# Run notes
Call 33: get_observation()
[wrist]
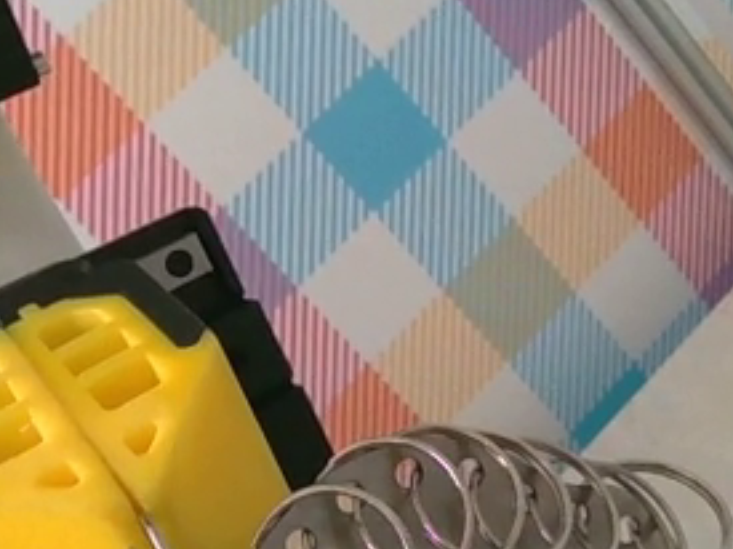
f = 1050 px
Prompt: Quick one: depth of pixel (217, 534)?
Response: 5.4 inches

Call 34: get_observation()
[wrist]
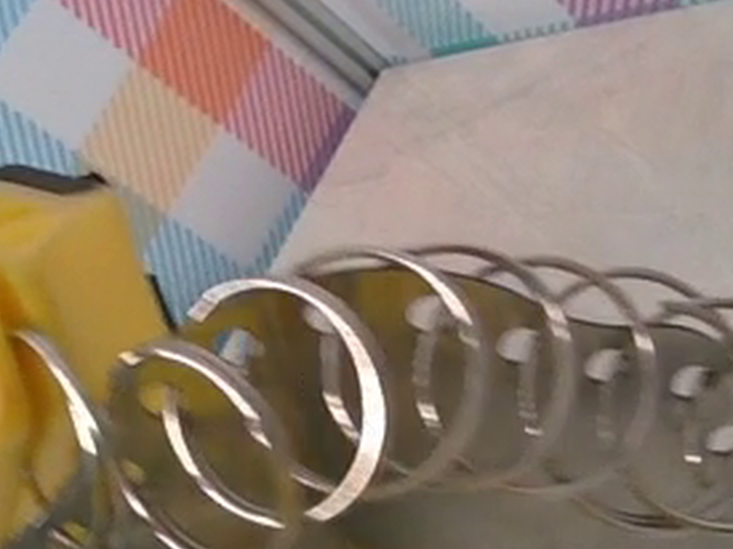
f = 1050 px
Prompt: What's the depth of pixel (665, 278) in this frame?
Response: 18.9 inches

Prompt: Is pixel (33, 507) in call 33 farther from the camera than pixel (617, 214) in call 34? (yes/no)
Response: no

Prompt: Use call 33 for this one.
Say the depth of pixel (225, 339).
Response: 8.6 inches

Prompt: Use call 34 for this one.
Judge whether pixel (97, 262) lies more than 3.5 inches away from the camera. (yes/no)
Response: yes

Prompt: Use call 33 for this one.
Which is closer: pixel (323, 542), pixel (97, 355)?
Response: pixel (323, 542)

